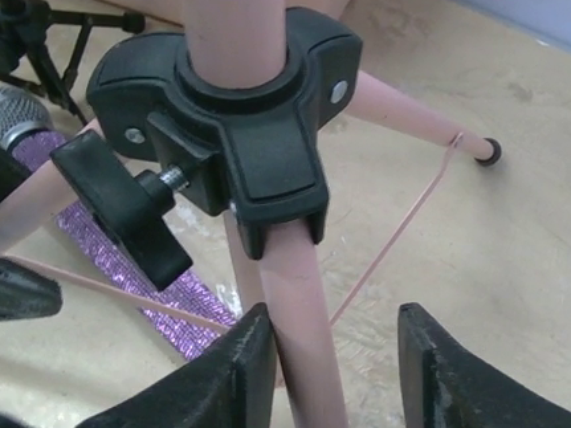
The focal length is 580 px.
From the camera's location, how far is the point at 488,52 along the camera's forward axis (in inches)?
19.05

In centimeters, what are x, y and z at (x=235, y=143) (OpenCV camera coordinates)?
(-0.9, -1.4, 11.5)

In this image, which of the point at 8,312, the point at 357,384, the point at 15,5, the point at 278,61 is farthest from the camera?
the point at 15,5

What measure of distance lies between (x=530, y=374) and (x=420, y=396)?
264 millimetres

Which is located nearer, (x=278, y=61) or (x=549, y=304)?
(x=278, y=61)

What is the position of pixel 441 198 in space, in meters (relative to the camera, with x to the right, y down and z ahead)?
(0.112, -0.011, 0.402)

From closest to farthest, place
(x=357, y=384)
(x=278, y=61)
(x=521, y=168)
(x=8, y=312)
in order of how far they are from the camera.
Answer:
(x=278, y=61) < (x=8, y=312) < (x=357, y=384) < (x=521, y=168)

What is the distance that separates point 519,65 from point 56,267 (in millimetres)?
388

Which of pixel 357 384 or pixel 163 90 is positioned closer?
pixel 163 90

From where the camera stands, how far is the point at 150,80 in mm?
122

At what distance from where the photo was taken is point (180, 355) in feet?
1.115

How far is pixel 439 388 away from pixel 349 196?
31.9 cm

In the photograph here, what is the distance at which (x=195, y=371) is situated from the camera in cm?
9.8

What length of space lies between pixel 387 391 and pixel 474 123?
225 millimetres

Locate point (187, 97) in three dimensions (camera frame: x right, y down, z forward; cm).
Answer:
(-1.9, -2.3, 12.0)

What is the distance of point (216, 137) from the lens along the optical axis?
11.7 cm

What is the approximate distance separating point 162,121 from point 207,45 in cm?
1.9

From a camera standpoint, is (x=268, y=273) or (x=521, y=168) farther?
(x=521, y=168)

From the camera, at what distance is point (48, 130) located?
391 mm

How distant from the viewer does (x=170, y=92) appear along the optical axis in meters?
0.120

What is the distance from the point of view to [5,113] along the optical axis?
387 millimetres

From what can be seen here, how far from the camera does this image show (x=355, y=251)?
379 mm
